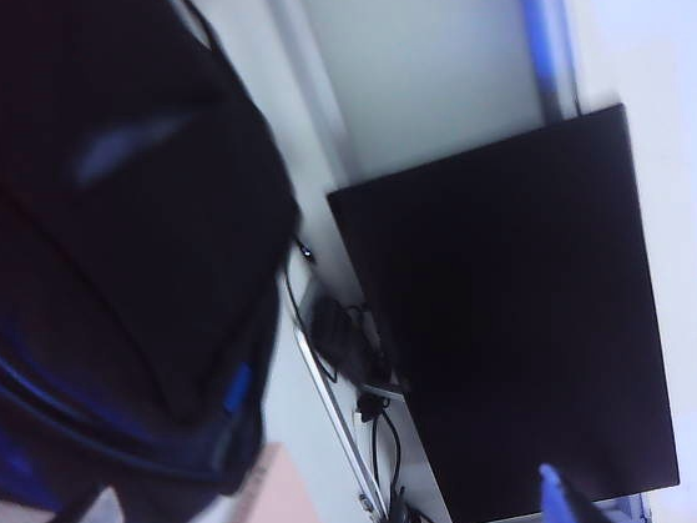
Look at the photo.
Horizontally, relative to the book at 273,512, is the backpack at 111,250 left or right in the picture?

Left

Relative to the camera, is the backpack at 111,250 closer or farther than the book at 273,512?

Closer

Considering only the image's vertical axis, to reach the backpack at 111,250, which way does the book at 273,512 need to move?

Up

